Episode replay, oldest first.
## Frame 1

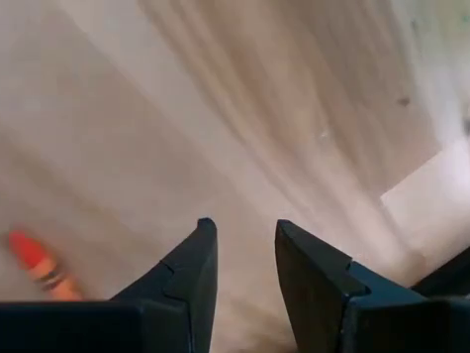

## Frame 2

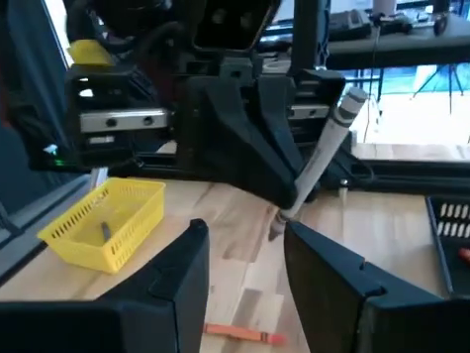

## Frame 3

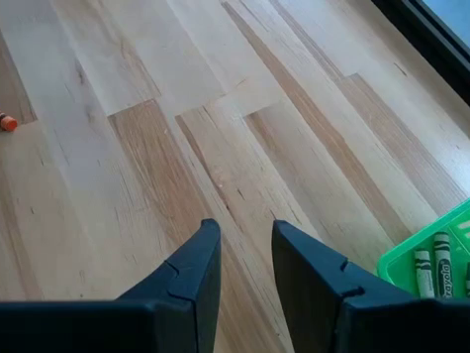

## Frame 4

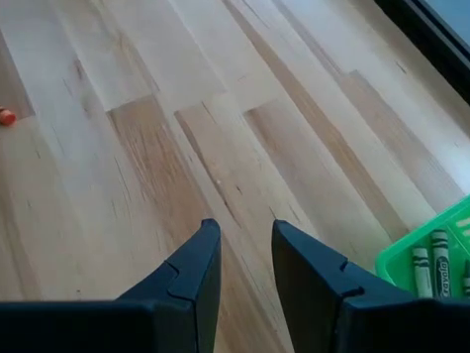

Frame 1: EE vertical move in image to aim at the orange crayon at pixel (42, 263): down
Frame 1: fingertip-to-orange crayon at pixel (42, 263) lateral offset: left by 7 cm
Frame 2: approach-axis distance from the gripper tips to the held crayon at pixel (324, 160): 3 cm
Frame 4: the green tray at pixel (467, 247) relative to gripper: right by 16 cm; down by 7 cm; forward by 9 cm
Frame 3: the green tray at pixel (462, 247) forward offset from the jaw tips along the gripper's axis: 9 cm
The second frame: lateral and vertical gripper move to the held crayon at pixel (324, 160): right by 3 cm; up by 2 cm
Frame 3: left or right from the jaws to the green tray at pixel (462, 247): right
